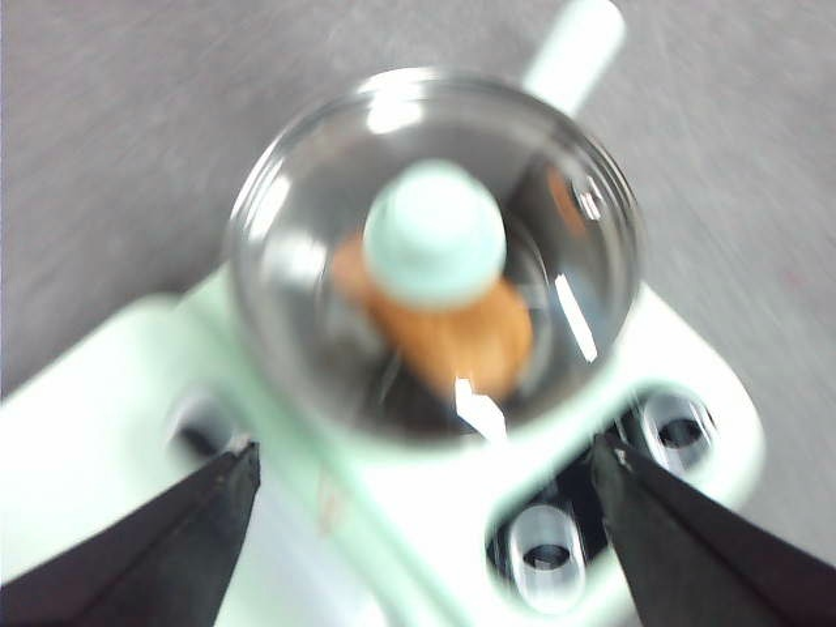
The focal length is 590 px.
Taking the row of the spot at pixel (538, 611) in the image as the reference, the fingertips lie above it.
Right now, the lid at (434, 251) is 8.4 cm from the gripper tips.
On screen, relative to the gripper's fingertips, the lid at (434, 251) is higher.
